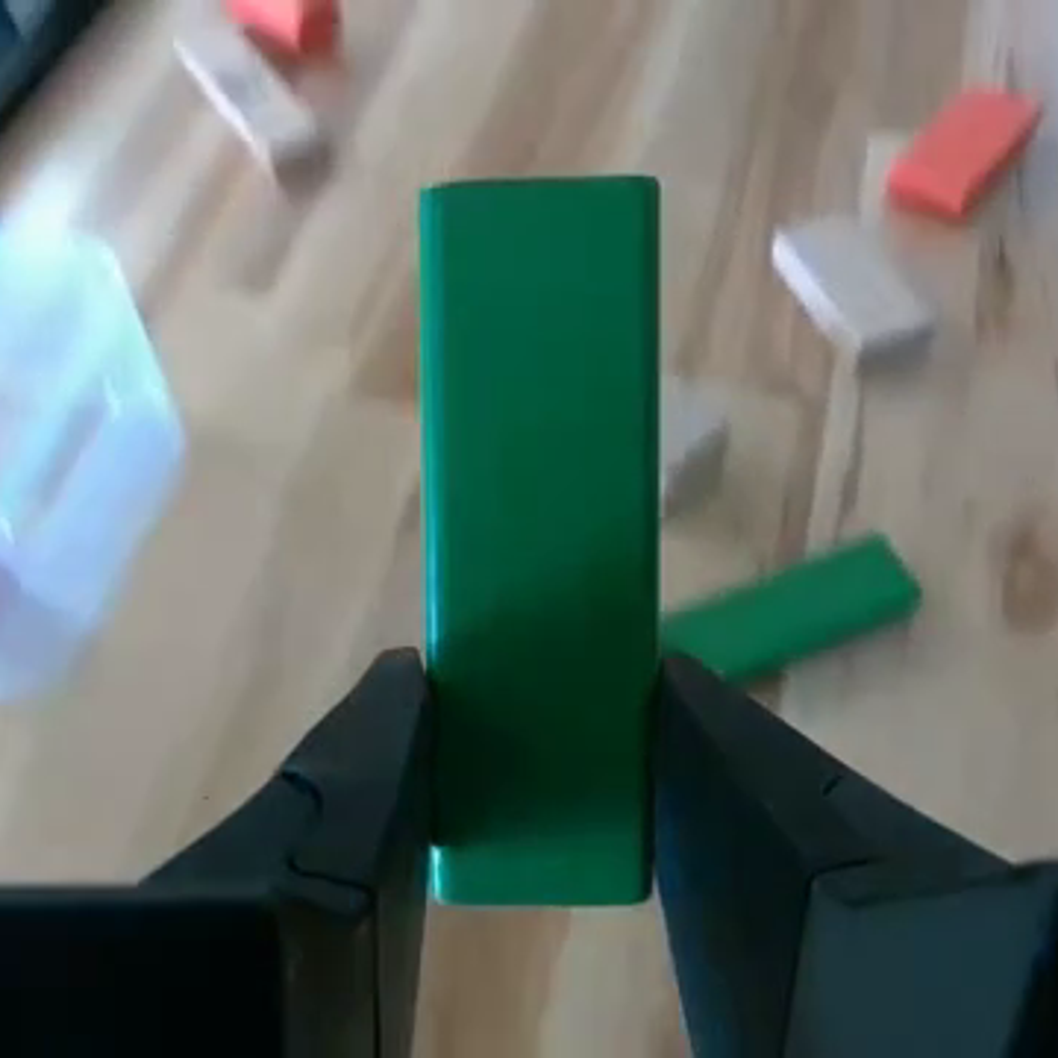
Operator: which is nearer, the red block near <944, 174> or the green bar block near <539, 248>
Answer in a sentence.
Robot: The closer one is the green bar block.
